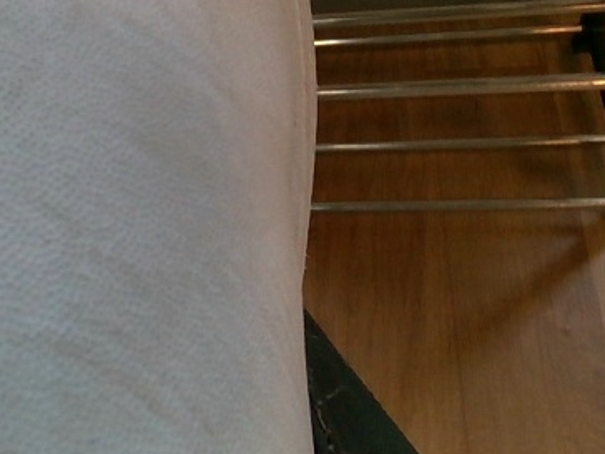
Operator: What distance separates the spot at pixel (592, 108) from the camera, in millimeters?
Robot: 627 millimeters
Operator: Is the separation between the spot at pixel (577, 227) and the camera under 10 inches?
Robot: No
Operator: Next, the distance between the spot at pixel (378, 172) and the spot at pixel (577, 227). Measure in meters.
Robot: 0.168 meters
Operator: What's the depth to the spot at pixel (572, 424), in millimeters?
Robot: 516 millimeters
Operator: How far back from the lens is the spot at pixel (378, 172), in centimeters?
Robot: 61.2 centimeters
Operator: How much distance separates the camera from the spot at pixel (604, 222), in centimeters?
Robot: 57.6 centimeters
